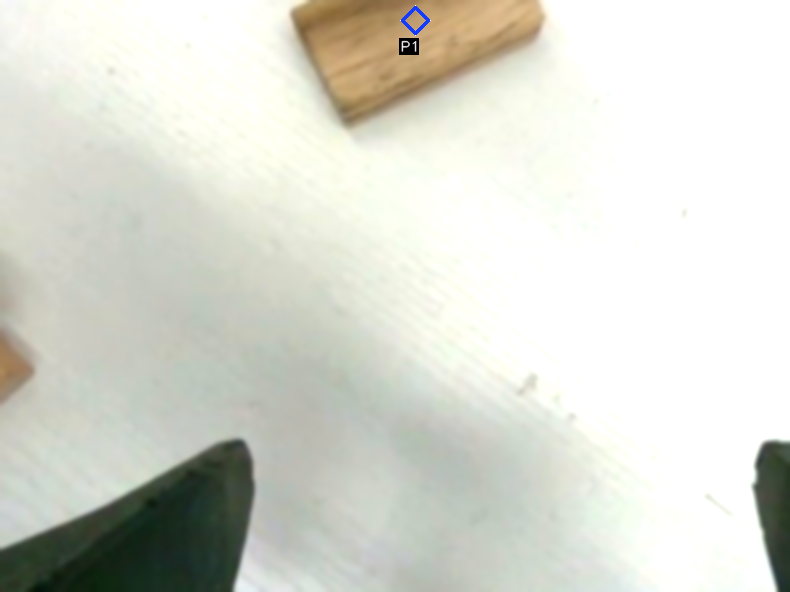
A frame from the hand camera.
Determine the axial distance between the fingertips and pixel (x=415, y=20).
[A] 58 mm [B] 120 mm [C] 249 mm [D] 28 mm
B
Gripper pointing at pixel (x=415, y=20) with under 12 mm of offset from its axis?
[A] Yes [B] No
B
